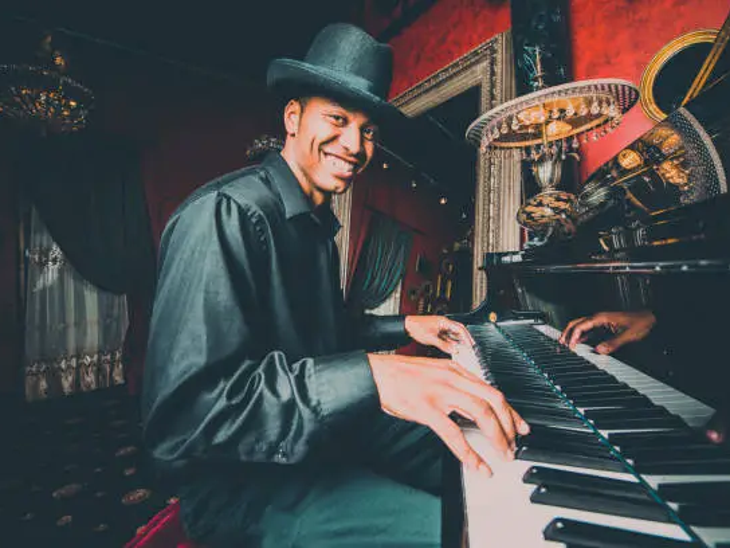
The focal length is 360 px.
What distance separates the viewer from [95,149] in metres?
5.75

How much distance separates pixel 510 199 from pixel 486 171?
0.45 metres

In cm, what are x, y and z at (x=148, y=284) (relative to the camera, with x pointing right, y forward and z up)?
(-378, 636, -18)

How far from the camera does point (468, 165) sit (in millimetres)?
9414

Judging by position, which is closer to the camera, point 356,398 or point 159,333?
point 356,398

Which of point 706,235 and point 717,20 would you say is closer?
point 706,235

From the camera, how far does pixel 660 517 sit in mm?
556

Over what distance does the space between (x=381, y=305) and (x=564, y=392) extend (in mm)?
8934

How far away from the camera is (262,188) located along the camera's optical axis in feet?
3.81

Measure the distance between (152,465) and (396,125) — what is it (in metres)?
6.68

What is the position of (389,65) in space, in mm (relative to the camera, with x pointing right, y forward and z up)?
(105, 1534, 878)

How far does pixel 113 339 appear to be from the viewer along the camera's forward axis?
20.0 ft

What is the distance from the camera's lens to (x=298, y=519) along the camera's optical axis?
94 centimetres

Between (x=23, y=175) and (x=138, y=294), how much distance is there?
2308 mm

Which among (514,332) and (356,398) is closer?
(356,398)

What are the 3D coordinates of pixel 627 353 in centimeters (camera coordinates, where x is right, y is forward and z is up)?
(93, 129, -28)

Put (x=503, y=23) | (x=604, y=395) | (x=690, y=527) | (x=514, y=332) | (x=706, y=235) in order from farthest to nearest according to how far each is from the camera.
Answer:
(x=503, y=23) > (x=514, y=332) > (x=604, y=395) > (x=706, y=235) > (x=690, y=527)

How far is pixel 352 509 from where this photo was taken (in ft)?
3.12

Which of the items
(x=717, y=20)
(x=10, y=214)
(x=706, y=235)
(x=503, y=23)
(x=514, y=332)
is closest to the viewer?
(x=706, y=235)

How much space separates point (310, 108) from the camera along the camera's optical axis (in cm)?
136

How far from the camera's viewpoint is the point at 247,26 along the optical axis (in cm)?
588

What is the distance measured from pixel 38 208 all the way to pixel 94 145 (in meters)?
1.25

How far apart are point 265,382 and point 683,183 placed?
5.35 ft
